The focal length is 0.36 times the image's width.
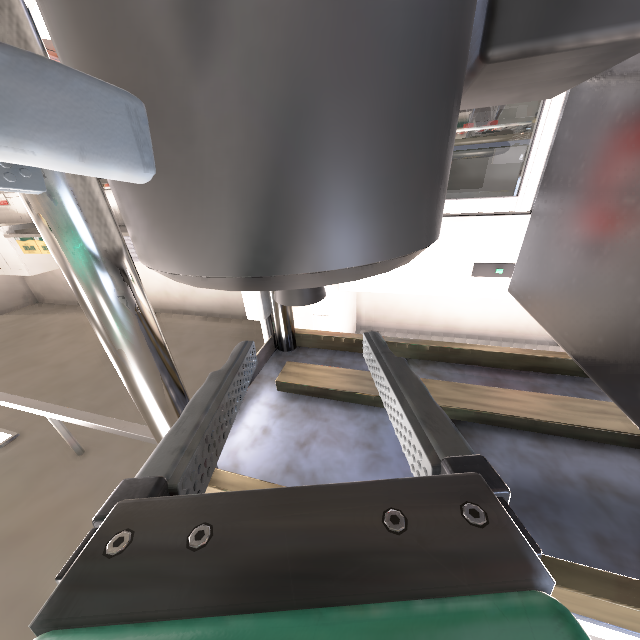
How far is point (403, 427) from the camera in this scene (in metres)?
0.091

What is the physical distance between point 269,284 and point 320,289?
9.4 centimetres

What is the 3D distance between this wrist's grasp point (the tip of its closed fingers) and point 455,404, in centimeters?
25.3

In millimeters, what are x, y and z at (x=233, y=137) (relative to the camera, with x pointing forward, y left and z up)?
(81, 28, 58)

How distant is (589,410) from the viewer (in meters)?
0.303

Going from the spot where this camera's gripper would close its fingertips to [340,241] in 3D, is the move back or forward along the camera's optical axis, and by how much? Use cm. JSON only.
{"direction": "back", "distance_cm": 6.7}

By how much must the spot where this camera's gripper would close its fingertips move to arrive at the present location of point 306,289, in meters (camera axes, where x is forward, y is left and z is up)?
(0.025, 0.003, 0.041)

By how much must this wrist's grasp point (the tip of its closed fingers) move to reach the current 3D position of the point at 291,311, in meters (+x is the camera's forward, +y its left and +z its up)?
(0.290, 0.045, 0.034)

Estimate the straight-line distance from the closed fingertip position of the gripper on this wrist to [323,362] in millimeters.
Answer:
288

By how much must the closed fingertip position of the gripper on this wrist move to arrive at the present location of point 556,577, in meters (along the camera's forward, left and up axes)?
(0.007, -0.169, -0.158)

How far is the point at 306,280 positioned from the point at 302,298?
8.5 cm

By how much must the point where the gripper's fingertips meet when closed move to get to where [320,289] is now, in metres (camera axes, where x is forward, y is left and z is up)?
(0.033, -0.007, 0.042)

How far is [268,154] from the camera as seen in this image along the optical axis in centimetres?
8.3

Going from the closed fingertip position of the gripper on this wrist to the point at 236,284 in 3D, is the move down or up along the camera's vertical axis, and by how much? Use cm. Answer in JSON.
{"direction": "up", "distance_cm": 3.4}

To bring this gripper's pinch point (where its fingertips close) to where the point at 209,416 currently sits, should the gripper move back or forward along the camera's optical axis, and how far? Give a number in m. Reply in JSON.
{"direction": "back", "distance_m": 0.071}

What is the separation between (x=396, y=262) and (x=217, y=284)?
0.274 feet

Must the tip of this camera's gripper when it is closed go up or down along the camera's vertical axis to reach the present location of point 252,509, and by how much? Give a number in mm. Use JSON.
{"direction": "down", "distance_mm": 20}

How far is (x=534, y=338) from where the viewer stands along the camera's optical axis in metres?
1.903

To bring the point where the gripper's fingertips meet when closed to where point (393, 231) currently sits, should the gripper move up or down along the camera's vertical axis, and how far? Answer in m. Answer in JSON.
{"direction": "up", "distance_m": 0.056}

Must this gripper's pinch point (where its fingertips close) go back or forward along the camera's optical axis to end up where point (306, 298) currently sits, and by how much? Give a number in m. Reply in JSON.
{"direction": "forward", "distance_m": 0.027}
